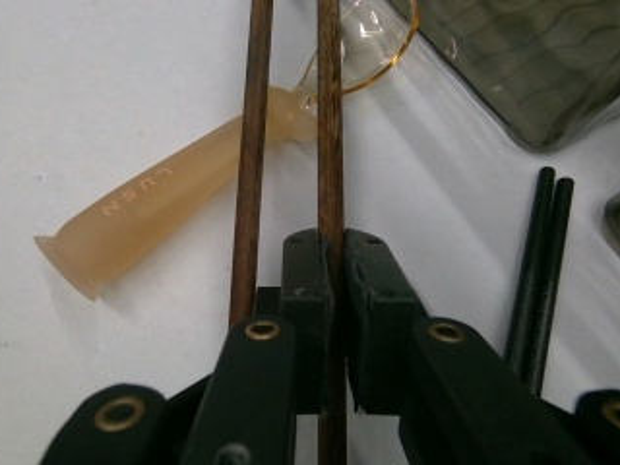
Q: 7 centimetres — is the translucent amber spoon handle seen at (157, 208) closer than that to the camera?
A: no
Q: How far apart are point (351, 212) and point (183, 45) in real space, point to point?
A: 8.3 centimetres
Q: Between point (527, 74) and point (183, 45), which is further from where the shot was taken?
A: point (183, 45)
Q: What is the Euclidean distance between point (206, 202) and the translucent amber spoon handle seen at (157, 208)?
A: 1.7 centimetres
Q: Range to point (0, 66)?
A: 13.5 centimetres
